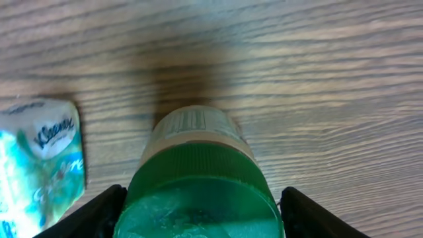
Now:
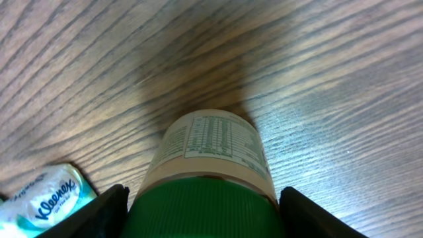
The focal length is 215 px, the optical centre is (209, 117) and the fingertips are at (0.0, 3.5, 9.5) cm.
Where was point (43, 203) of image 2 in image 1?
[44, 129]
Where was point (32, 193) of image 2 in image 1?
[33, 113]
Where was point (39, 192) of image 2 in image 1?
[42, 116]
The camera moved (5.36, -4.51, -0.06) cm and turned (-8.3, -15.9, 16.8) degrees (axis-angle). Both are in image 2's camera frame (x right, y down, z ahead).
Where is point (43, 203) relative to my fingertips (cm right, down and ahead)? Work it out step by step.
Match in image 1: (44, 129)
Lens distortion: small
Without the rotation = (44, 129) rotated by (8.3, 15.9, -16.8) degrees = (129, 131)
Disparity in x = 129 - 43 = 86 px
Pixels from centre = 129 - 209 = -80 px
Depth = (focal length * move right - pixels from centre * move ahead) / disparity = (215 * 5.36 - (-80) * (-0.06)) / 86 = (1152.4 - 4.8) / 86 = 1147.6 / 86 = 13.3 cm
Right of the camera: about -10.4 cm
Down from the camera: about 5.4 cm
Offset = (right, down, depth) - fingertips = (-10.4, 5.4, 13.3) - (0.0, 3.5, 9.5) = (-10.4, 1.9, 3.8) cm
If I closed now, would that point be between the fingertips? no
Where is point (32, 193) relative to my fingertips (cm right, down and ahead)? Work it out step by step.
Match in image 1: (33, 113)
Lens distortion: small
Without the rotation = (33, 113) rotated by (8.3, 15.9, -16.8) degrees = (117, 120)
Disparity in x = 117 - 32 = 85 px
Pixels from centre = 117 - 209 = -92 px
Depth = (focal length * move right - pixels from centre * move ahead) / disparity = (215 * 5.36 - (-92) * (-0.06)) / 85 = (1152.4 - 5.52) / 85 = 1146.88 / 85 = 13.5 cm
Right of the camera: about -11.3 cm
Down from the camera: about 4.8 cm
Offset = (right, down, depth) - fingertips = (-11.3, 4.8, 13.5) - (0.0, 3.5, 9.5) = (-11.3, 1.3, 4.0) cm
If I closed now, would that point be between the fingertips? no
